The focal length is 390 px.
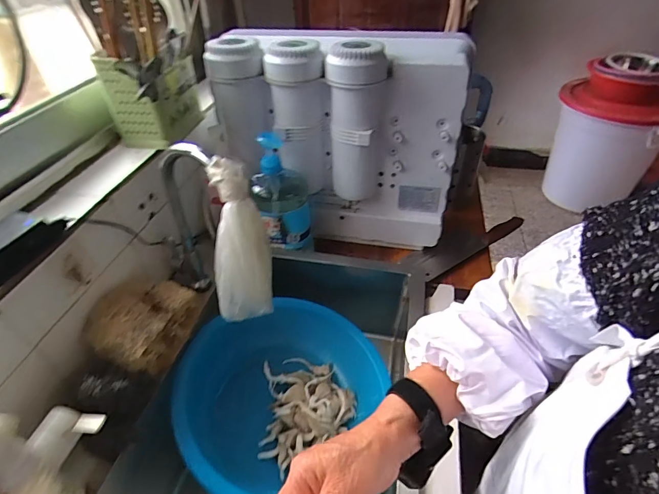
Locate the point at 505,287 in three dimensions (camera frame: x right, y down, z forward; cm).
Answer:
(16.8, 3.8, 36.8)

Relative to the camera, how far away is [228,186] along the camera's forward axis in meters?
0.467

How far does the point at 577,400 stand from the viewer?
0.839 feet

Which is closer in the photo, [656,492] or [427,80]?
[656,492]

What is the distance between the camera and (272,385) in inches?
27.33

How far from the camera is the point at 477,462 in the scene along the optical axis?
0.519 meters

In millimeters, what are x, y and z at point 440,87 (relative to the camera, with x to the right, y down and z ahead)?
(185, -267, 644)

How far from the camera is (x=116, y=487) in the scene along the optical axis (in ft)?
2.128

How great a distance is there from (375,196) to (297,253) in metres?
0.193

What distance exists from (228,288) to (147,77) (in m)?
0.331

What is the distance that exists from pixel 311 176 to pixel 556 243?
19.40 inches

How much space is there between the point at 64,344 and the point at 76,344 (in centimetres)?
1.8

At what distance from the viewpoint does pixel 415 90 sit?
2.112 ft

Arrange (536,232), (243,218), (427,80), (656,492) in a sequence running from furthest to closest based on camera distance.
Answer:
(536,232)
(427,80)
(243,218)
(656,492)

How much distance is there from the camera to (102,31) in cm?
57.2

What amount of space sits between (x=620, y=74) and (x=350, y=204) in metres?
1.696

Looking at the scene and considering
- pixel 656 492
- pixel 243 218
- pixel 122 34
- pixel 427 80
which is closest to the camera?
pixel 656 492

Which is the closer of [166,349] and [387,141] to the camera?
[166,349]

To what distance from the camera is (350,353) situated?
727 mm

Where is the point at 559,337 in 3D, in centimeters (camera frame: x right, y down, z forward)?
(19.9, 7.8, 33.4)

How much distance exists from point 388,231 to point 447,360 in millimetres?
482

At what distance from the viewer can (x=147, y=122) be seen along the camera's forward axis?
2.049 feet

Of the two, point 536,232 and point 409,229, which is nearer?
point 409,229
